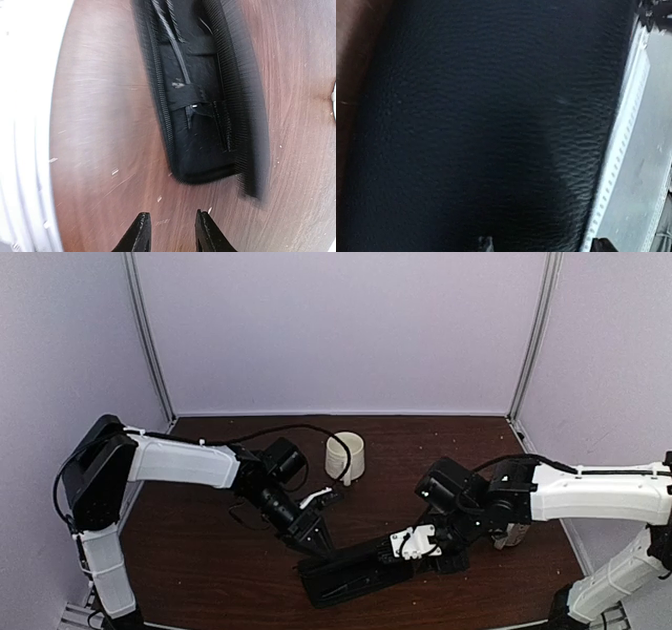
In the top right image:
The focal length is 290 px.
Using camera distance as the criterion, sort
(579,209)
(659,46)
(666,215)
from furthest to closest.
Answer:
1. (666,215)
2. (659,46)
3. (579,209)

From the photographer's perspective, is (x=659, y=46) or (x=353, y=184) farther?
(x=659, y=46)

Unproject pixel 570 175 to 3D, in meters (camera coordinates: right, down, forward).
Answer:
(0.024, 0.018, 0.104)

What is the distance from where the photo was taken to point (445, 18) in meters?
0.107

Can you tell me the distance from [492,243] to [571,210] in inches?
1.27

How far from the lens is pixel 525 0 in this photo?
106mm

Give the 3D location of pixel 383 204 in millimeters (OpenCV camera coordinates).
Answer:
(-48, 31, 105)

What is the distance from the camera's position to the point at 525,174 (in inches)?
4.10

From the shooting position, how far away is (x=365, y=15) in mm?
118

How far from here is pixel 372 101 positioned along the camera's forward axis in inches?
4.40

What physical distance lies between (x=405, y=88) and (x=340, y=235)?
7.5 cm

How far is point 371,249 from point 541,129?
87 millimetres

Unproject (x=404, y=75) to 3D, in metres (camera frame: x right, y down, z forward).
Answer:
(-0.039, -0.019, 0.107)

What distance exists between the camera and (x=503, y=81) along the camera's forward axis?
10.6 centimetres

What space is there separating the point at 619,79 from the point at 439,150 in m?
0.074

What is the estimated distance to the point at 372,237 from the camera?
4.19 inches

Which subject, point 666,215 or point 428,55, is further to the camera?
point 666,215

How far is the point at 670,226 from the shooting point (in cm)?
80.2

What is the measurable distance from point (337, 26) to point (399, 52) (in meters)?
0.036

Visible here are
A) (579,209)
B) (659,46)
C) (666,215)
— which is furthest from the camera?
(666,215)

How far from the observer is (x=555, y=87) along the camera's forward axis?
0.347 ft

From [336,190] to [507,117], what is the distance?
90mm
